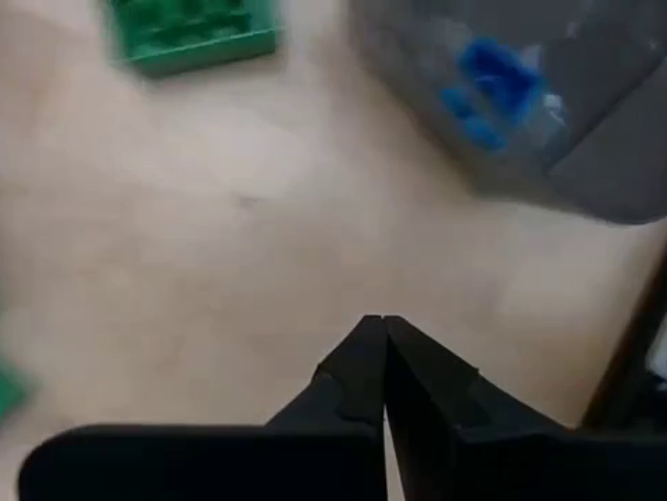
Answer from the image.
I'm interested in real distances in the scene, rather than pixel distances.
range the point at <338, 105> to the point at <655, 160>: 6 inches.
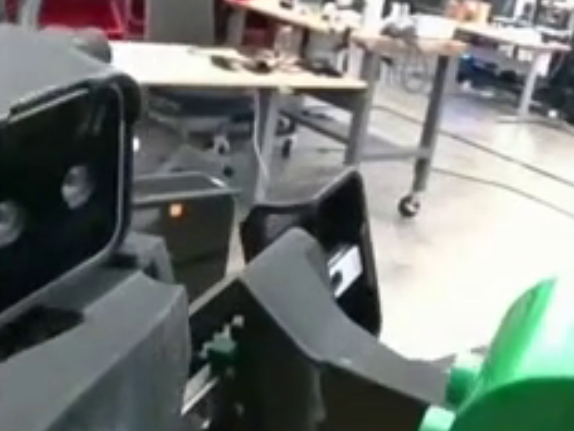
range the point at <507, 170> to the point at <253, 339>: 220 inches.
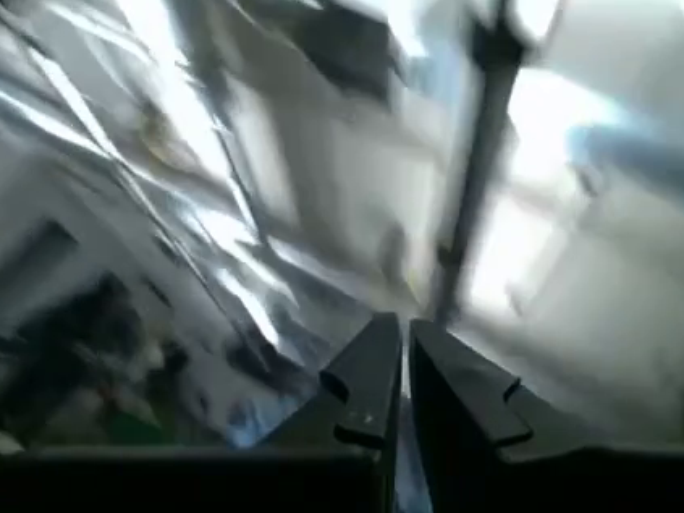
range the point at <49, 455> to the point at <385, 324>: 3 inches.
